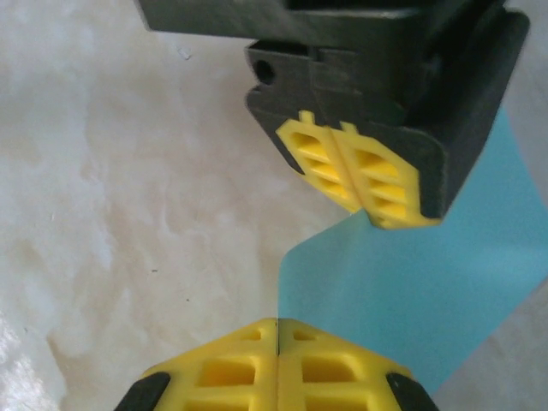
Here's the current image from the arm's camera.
pixel [188, 300] distance to camera - 13 centimeters.
viewer distance to pixel [226, 329] - 13 centimeters.
viewer distance to pixel [531, 186] - 19 centimeters.
pixel [382, 157] distance from viewpoint - 7 centimeters.
measured depth of pixel [307, 62] - 6 centimeters.
nearer to lens (pixel [33, 330] / pixel [147, 109]) - Pixel [33, 330].
